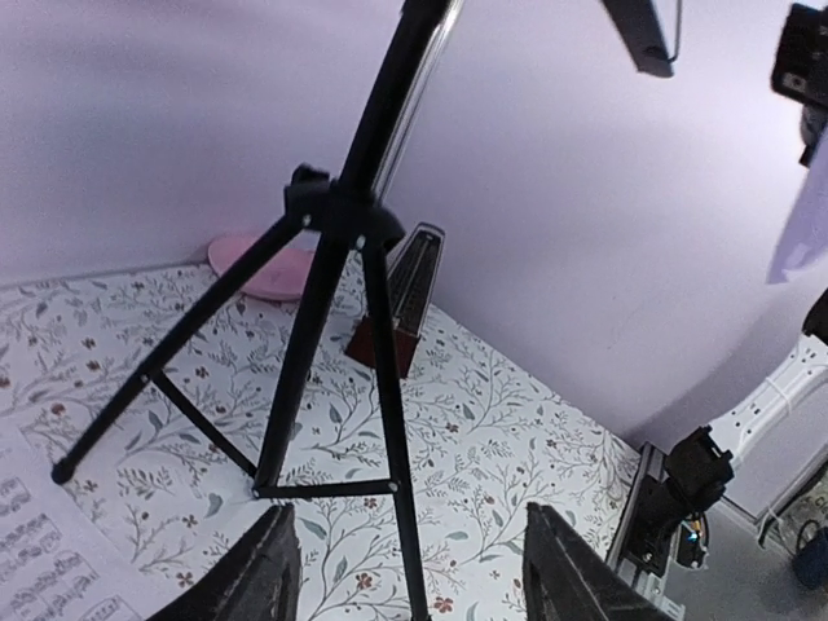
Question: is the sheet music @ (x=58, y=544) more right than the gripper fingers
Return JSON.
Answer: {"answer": false}

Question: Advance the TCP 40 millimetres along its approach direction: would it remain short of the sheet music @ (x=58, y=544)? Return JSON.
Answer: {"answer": true}

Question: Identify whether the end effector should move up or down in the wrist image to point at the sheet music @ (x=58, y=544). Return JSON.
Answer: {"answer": "down"}

